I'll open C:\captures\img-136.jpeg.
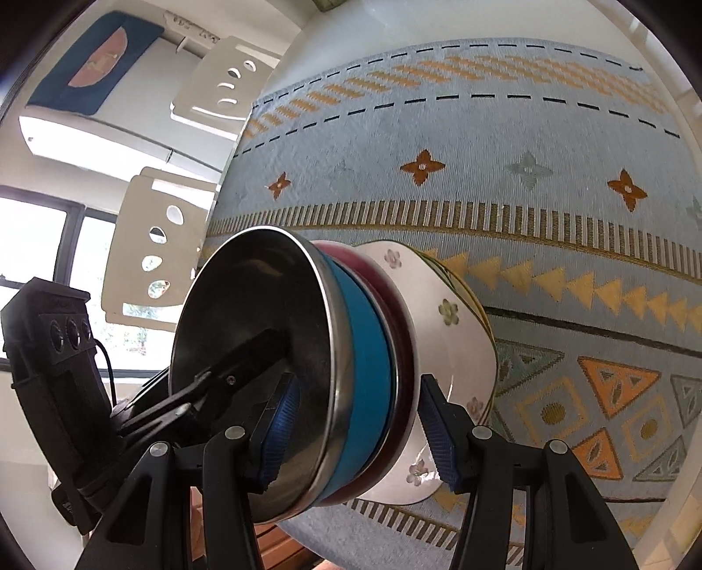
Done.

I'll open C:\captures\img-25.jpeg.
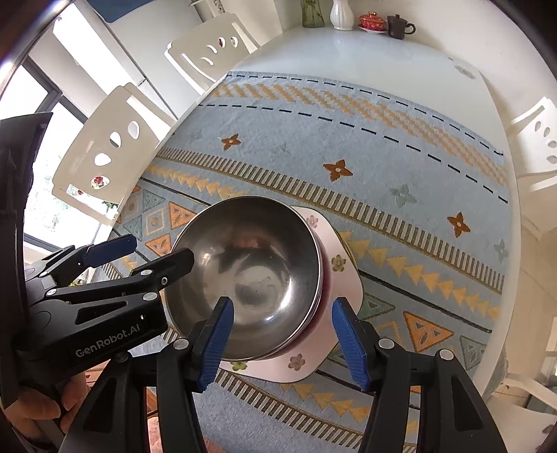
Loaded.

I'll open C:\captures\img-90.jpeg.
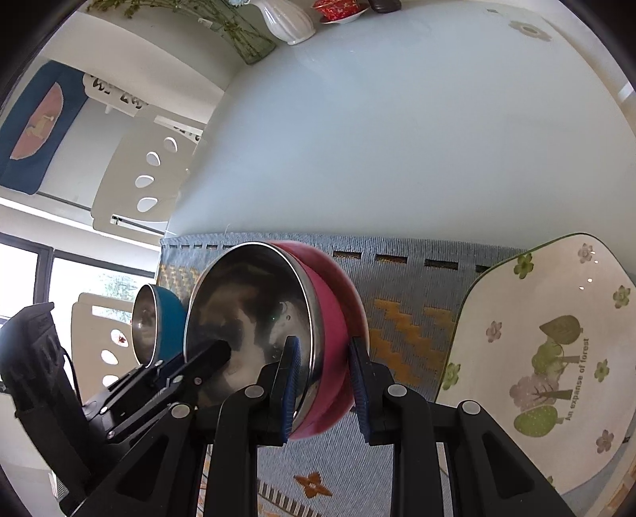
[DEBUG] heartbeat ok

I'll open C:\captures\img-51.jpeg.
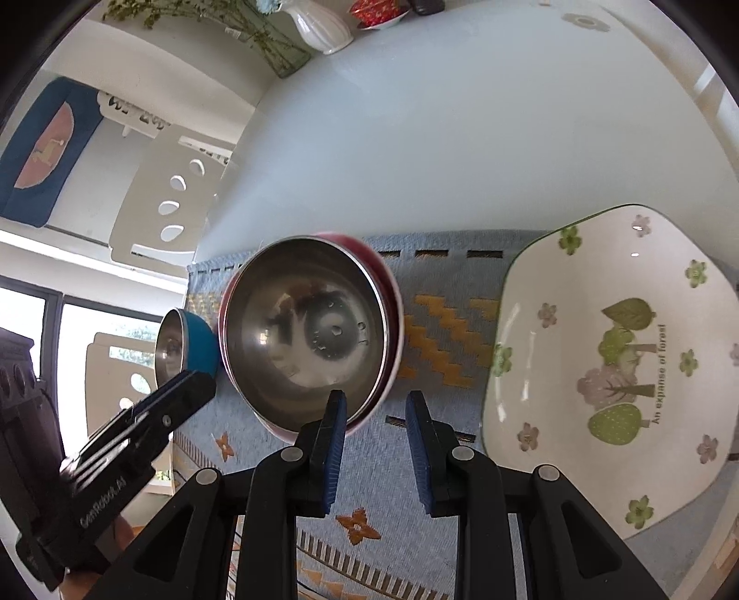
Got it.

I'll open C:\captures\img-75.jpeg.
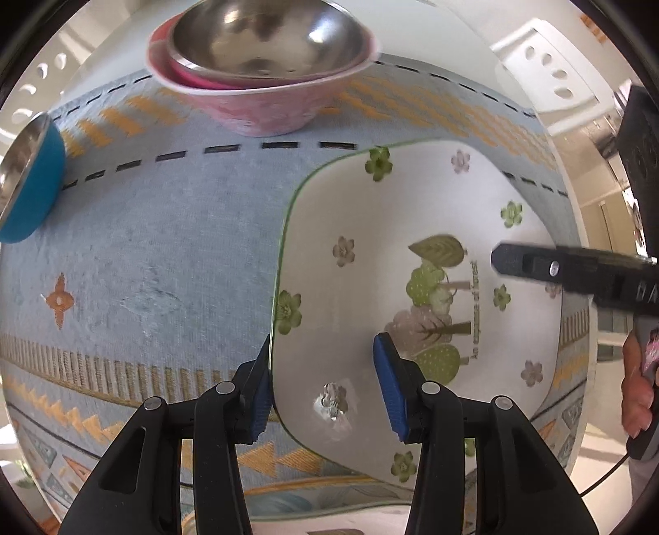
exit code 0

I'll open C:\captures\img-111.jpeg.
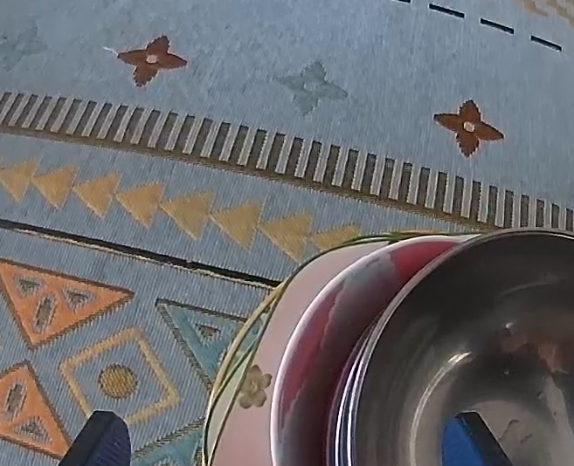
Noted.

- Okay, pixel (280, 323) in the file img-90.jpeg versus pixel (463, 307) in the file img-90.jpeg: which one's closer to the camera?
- Pixel (463, 307) in the file img-90.jpeg.
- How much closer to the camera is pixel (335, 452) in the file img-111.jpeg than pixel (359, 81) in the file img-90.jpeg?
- 11.1 cm.
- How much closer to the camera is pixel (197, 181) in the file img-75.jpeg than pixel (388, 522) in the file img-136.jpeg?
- 5.5 cm.
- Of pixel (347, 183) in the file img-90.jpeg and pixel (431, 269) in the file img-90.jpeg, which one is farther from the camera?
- Pixel (347, 183) in the file img-90.jpeg.
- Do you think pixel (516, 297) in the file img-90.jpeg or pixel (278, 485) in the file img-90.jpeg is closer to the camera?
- Pixel (516, 297) in the file img-90.jpeg.
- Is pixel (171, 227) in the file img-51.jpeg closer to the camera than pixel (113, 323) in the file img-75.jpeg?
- No.
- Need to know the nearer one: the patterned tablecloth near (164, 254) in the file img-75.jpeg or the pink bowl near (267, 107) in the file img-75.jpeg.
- The pink bowl.
